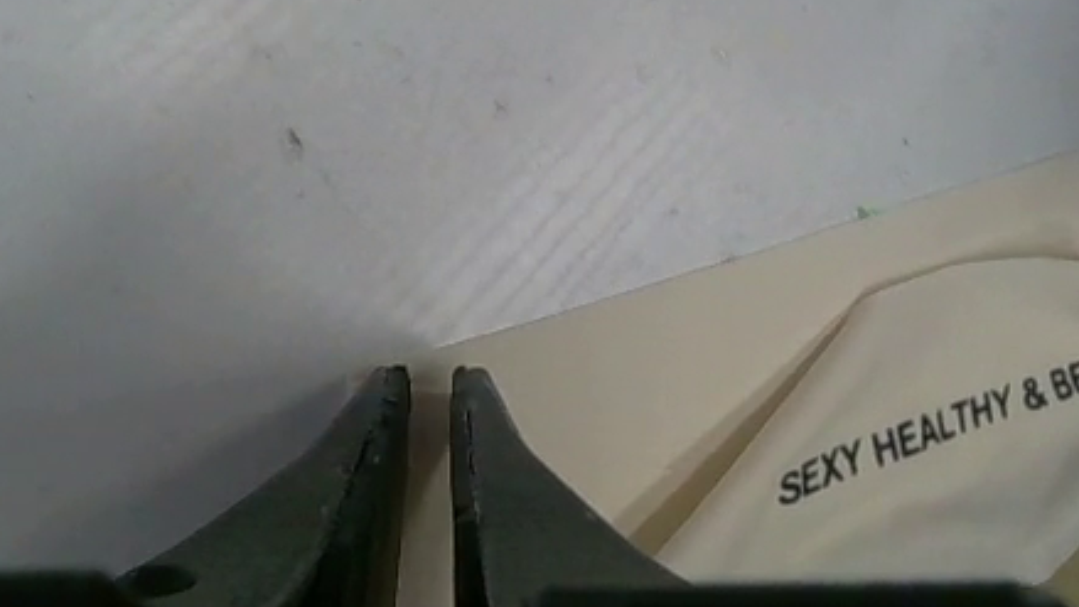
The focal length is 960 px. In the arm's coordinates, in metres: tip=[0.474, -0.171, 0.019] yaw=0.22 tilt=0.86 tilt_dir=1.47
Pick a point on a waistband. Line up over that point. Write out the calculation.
Waistband: pixel (962, 367)
Going straight down, the gripper lands at: (432, 382)
Offset right in the picture ≈ 0.115 m
Offset up in the picture ≈ -0.006 m
Picture right, in the arm's axes = (cos(yaw), sin(yaw)) = (cos(0.22), sin(0.22)) = (0.976, 0.218)
Picture up, in the arm's axes = (-sin(yaw), cos(yaw)) = (-0.218, 0.976)
Move = offset right × picture right + offset up × picture up = 0.115 × (0.976, 0.218) + (-0.006) × (-0.218, 0.976) = (0.114, 0.019) m
New position = tip + move = (0.474, -0.171) + (0.114, 0.019) = (0.588, -0.152) m
Distance to move = √(0.114² + 0.019²) = 0.116 m
Lined up before the move (within 0.02 m)? 0.116 ≥ 0.02, so no
